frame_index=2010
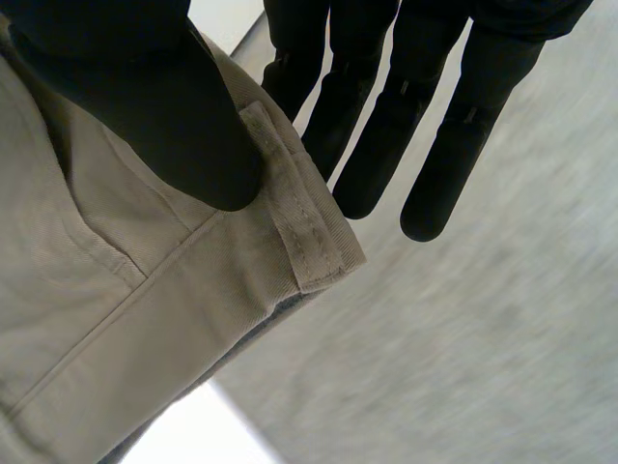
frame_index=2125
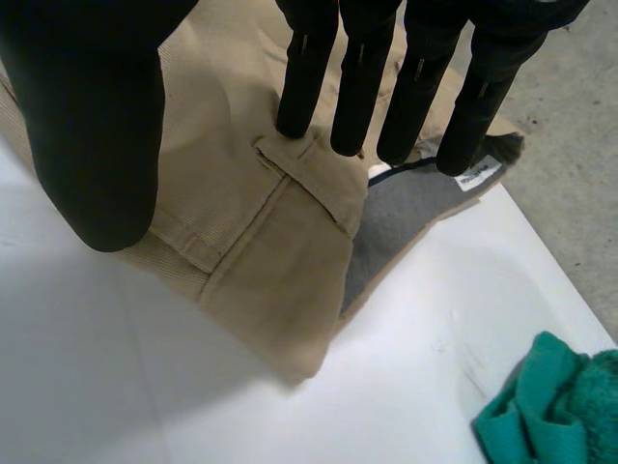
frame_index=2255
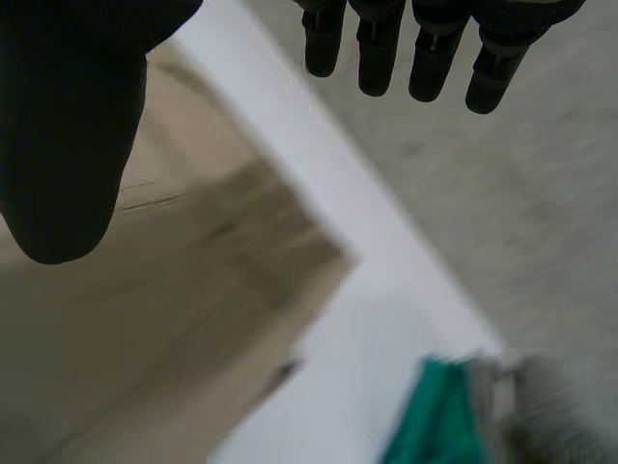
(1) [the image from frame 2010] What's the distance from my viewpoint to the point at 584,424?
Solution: 0.470 meters.
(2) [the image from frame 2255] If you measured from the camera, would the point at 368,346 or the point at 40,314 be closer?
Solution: The point at 40,314.
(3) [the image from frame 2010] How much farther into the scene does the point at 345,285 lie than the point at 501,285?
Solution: 0.090 meters.
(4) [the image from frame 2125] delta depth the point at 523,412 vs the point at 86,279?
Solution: 0.066 meters.
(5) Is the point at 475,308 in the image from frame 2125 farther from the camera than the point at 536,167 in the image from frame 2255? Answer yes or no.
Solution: No.
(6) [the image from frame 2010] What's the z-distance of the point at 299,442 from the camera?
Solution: 0.597 meters.
